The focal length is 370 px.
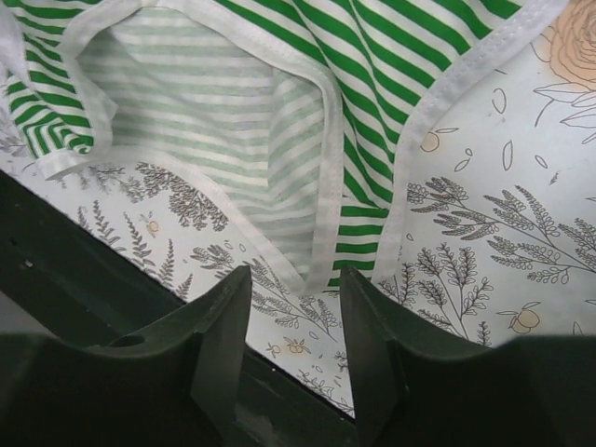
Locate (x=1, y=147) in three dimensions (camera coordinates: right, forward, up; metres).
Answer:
(-0.247, 0.301, 0.067)

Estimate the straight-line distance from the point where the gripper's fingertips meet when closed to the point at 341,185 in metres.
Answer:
0.051

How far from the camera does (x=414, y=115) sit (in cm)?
16.8

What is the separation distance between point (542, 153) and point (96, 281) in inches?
12.35

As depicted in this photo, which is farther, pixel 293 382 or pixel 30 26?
pixel 293 382

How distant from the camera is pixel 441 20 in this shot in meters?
0.145

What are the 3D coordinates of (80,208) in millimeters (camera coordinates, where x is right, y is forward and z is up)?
(-169, 281, 15)

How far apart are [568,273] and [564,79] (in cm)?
8.5

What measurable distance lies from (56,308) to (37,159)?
0.169 meters

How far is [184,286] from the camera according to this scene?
0.849 ft

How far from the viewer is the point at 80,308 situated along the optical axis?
312 mm

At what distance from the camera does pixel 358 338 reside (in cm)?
9.2

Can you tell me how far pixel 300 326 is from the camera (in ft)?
0.753

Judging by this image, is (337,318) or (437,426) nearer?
(437,426)

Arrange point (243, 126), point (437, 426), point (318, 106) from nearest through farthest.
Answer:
point (437, 426) < point (318, 106) < point (243, 126)

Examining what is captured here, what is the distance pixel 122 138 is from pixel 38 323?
0.220m

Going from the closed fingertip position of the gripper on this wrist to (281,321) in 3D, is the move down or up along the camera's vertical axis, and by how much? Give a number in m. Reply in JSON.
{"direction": "down", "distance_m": 0.041}

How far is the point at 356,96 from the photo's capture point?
5.88 inches

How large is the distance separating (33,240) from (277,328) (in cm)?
23.9

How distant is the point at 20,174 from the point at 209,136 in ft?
0.635

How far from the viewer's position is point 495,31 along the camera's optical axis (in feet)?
0.434

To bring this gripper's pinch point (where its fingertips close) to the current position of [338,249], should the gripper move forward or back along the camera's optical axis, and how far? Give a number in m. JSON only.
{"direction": "forward", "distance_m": 0.033}

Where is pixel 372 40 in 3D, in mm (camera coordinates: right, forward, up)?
(32, 155, 80)

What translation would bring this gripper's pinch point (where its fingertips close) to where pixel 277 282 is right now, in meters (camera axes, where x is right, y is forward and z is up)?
(-0.012, 0.080, -0.015)

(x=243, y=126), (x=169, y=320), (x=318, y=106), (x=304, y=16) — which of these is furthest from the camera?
(x=243, y=126)

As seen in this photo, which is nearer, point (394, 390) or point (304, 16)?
point (394, 390)

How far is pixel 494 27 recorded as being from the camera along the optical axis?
0.432 ft
